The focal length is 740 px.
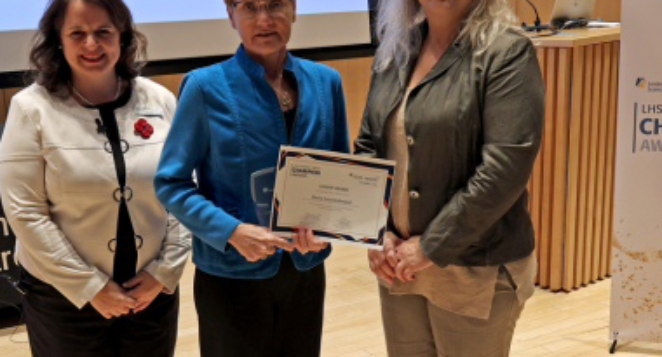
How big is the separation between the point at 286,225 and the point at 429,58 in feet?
1.65

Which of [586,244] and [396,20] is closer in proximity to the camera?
[396,20]

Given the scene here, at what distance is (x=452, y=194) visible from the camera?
64.5 inches

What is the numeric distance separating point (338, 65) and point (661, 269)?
3.00m

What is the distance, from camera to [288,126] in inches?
64.8

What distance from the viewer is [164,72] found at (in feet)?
14.2

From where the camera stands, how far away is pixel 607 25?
4.25 metres

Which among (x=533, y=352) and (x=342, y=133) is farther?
(x=533, y=352)

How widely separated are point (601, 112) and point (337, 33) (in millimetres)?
1844

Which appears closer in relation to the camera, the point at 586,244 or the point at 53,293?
the point at 53,293

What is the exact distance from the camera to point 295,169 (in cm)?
149

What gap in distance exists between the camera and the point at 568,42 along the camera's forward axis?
3.44m

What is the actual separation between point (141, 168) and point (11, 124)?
1.03ft

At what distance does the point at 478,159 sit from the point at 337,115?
338mm

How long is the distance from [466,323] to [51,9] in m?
1.17

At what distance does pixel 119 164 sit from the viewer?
1.69 metres

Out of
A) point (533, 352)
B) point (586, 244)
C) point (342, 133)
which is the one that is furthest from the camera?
point (586, 244)

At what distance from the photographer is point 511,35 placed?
1.59m

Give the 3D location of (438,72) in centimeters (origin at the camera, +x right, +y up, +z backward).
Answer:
(22, 23, -161)

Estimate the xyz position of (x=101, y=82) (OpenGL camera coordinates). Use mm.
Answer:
(-546, 229, -1721)

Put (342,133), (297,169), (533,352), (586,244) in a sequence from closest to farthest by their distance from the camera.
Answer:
1. (297,169)
2. (342,133)
3. (533,352)
4. (586,244)

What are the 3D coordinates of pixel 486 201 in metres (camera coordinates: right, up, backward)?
(0.32, -0.05, -1.57)

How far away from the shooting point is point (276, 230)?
154 centimetres
